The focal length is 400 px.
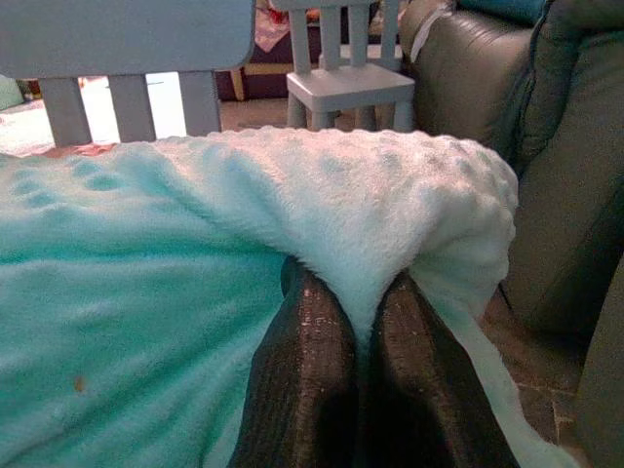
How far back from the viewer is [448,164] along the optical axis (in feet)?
0.412

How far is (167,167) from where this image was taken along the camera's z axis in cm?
11.5

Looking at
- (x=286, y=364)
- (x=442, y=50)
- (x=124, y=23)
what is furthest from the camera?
(x=442, y=50)

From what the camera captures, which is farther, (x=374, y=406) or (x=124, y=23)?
(x=124, y=23)

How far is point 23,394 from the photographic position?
8.5 centimetres

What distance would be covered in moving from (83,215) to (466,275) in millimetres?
110

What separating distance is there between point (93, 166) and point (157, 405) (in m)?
0.087

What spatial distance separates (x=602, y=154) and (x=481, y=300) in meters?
0.451

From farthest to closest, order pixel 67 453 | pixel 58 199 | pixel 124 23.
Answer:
pixel 124 23, pixel 58 199, pixel 67 453

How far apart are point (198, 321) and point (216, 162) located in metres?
0.044

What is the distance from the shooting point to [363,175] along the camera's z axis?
9.4 centimetres

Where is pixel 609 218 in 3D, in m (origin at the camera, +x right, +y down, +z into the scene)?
(0.352, -0.008, 0.470)

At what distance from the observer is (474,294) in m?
0.135

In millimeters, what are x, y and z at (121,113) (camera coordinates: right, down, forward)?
(-256, -151, 535)

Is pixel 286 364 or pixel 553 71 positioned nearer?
pixel 286 364

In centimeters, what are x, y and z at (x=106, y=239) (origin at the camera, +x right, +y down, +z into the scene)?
(-5.1, 0.3, 9.9)

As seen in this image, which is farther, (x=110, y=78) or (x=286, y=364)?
(x=110, y=78)

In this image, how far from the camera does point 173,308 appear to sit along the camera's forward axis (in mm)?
97

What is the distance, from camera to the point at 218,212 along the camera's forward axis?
0.097 meters

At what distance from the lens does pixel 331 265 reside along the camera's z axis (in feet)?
0.243

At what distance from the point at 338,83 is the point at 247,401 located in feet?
3.730

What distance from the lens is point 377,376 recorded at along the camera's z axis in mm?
67

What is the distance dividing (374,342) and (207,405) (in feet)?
0.147
